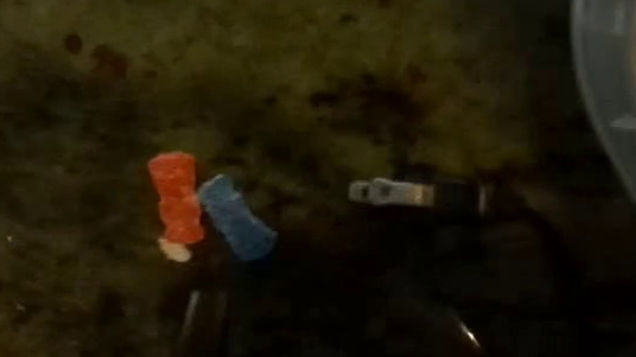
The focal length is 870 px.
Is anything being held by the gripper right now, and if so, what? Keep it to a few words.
Nothing that I can see
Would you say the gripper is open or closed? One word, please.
Open
If I'm looking through this camera, how far away is the knobbly red gummy bear at pixel (176, 195)? Use inches. A rough figure will do.
10 inches
I'd like the distance from the camera to the blue gummy bear at pixel (239, 217). Use inches. A rough figure will do.
10 inches
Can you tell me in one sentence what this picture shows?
A dim view of a dark, mottled surface with a red and a blue gummy-like candy lying side by side, a small silver and black object to their right, and part of a clear, curved item at the upper right edge.
In this image, is the point at (43, 38) over 4 inches away from the camera?
Yes
